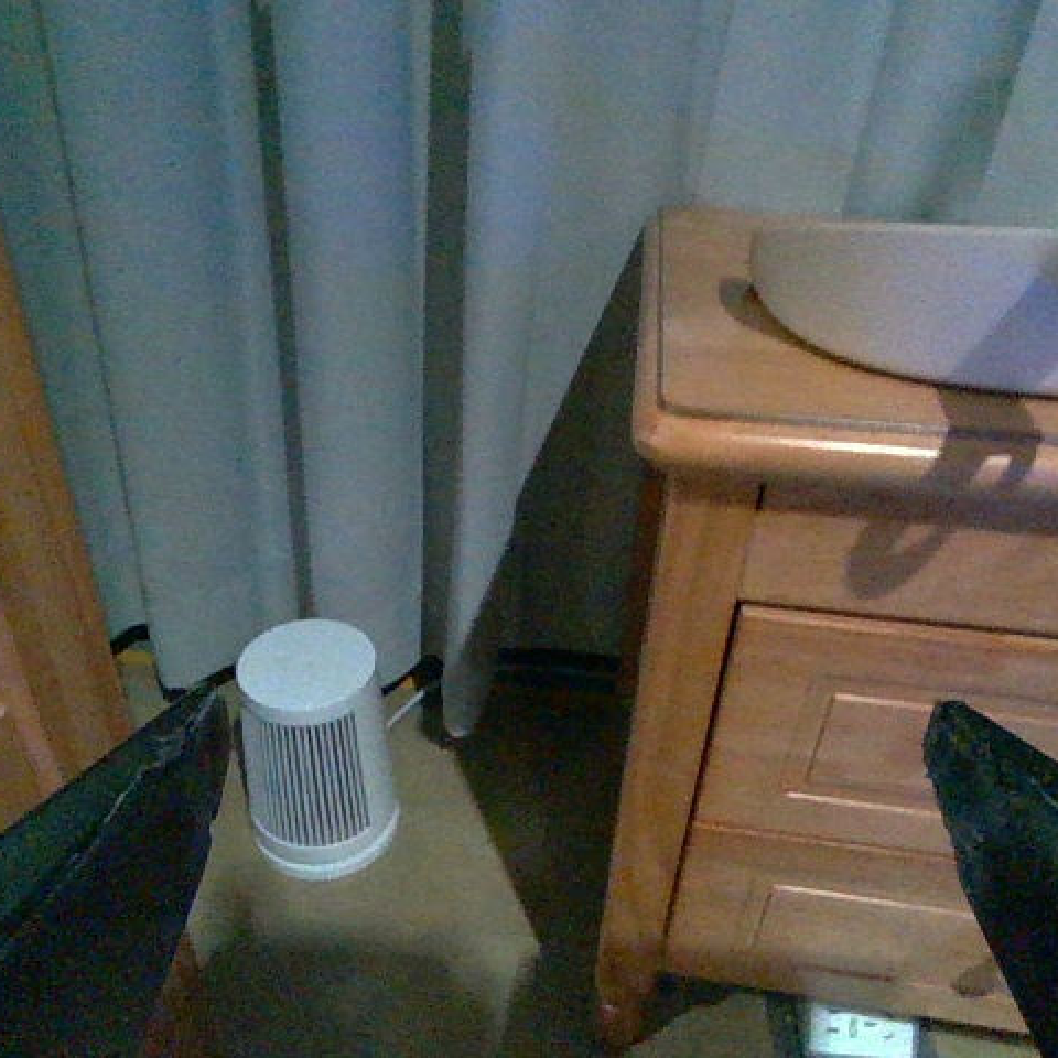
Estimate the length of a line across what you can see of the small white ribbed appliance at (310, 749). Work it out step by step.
True span ~ 12.3 cm
Edges: (244, 760), (385, 738)
Apparent span = sqrt((385 - 244)**2 + (760 - 738)**2) = 143 px
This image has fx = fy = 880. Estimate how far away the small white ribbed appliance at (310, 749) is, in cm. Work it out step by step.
Distance = focal length * true span / apparent span = 880 * 12.3 / 143 = 75.7 cm
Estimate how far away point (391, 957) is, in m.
0.696
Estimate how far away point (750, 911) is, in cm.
51.9
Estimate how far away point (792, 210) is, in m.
0.641
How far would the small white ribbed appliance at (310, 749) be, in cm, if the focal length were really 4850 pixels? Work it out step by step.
Distance = focal length * true span / apparent span = 4850 * 12.3 / 143 = 417.2 cm
